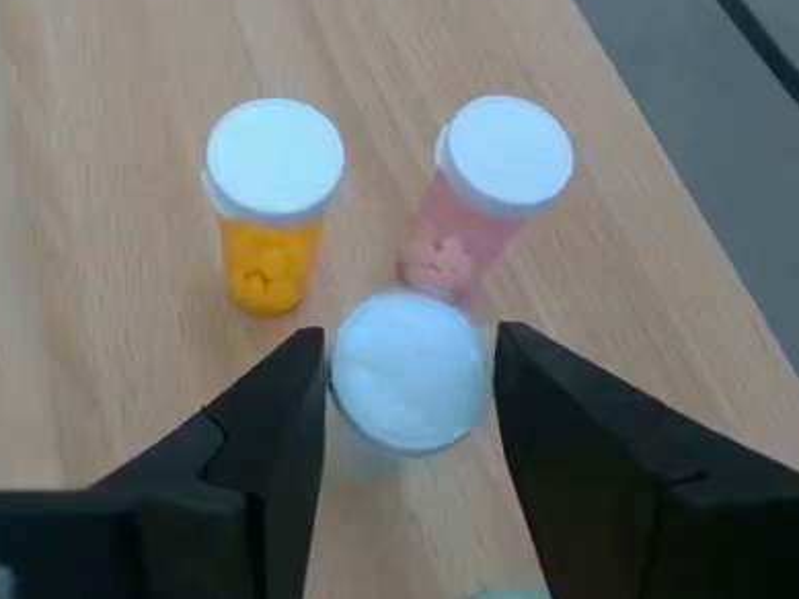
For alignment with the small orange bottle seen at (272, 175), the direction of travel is left.
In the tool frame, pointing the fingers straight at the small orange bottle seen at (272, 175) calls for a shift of 2.5 centimeters left and 2.4 centimeters up.
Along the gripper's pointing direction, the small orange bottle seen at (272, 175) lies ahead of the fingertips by 2.6 centimeters.
